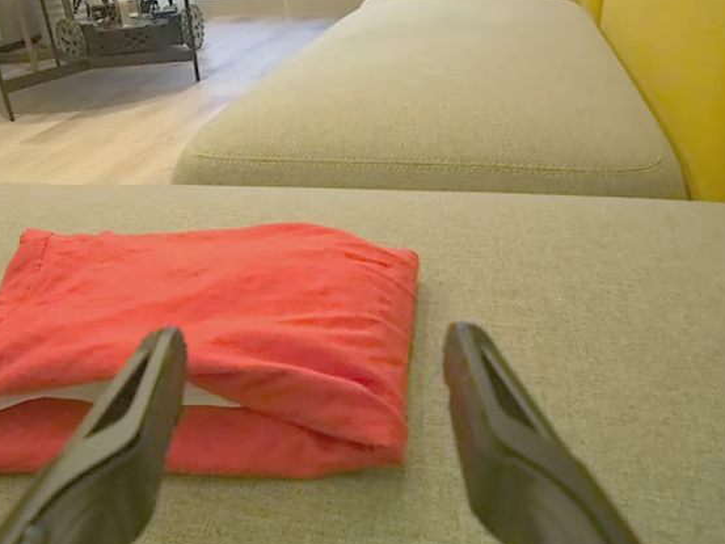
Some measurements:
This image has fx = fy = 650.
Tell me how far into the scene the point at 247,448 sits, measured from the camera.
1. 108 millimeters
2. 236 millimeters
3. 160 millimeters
2
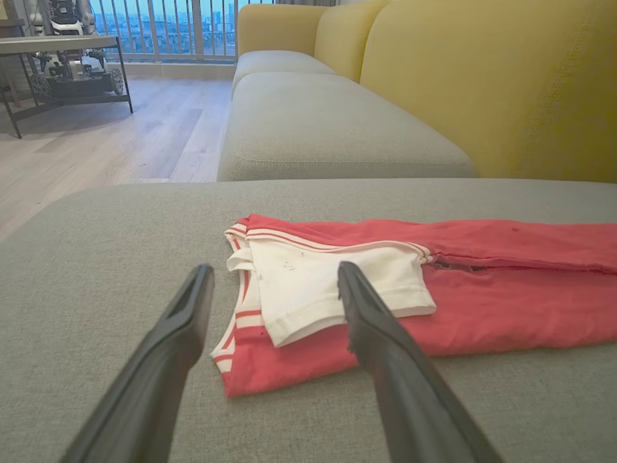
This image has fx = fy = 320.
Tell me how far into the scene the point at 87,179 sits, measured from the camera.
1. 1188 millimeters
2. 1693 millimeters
1
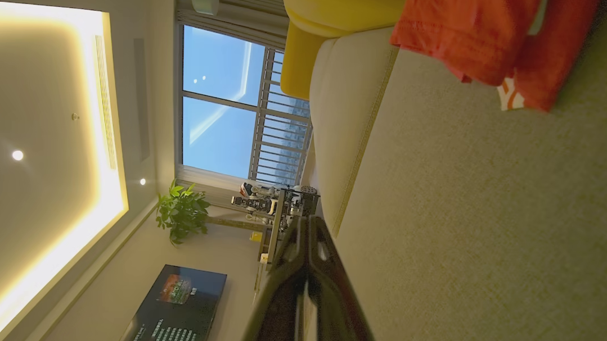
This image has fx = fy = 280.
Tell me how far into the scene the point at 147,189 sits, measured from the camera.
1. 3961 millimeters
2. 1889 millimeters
1
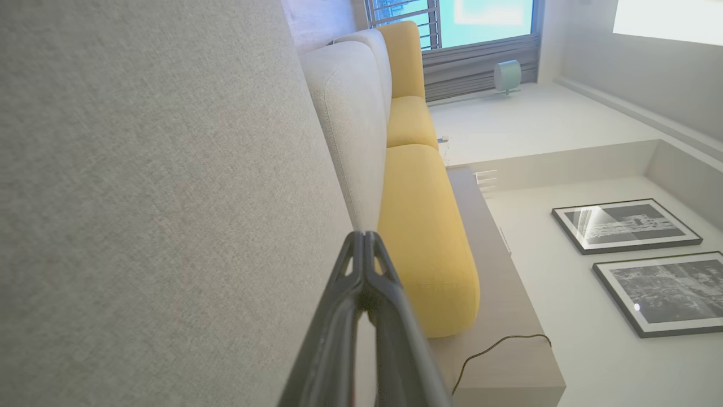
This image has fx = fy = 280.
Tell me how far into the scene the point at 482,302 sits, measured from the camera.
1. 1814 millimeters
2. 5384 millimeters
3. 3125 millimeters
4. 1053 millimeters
4
